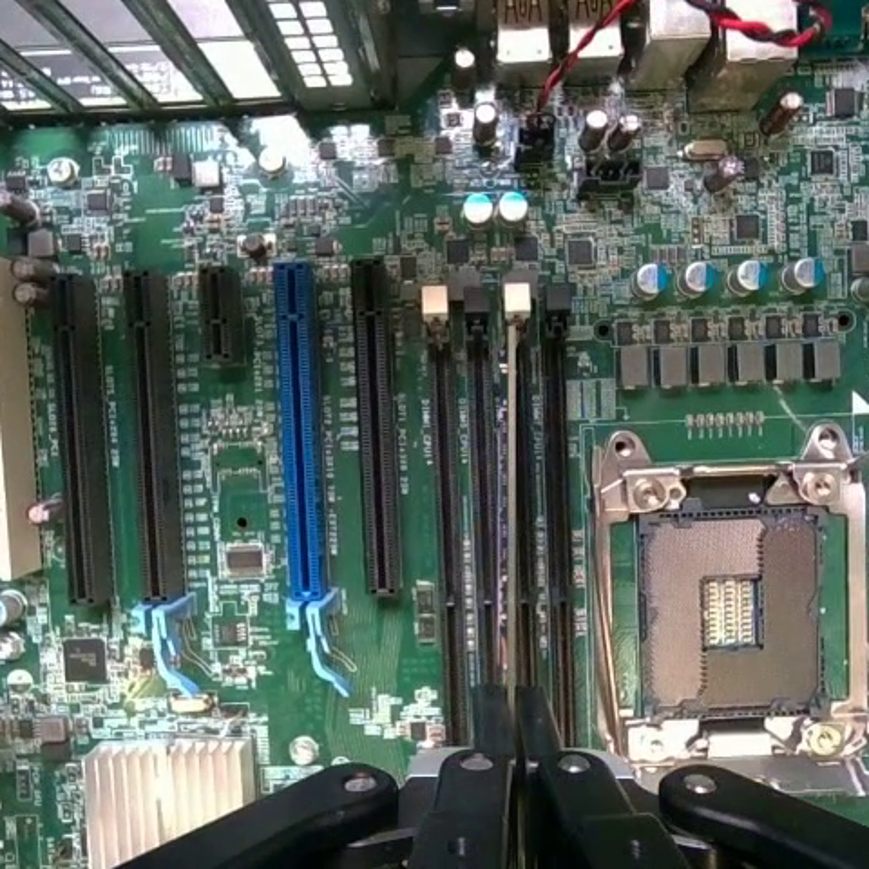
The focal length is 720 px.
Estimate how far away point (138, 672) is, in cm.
20.2
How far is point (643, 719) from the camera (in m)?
0.20
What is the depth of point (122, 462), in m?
0.20
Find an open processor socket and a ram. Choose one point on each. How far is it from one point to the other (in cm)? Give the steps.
Open processor socket: at (728, 607), depth ≈ 19.8 cm
Ram: at (511, 507), depth ≈ 19.6 cm
Difference across the image ≈ 6.7 cm
Depth difference = 19.8 - 19.6 = 0.2 cm
Distance = √(difference across the image² + depth difference²) = √(6.7² + 0.2²) = 6.7 cm
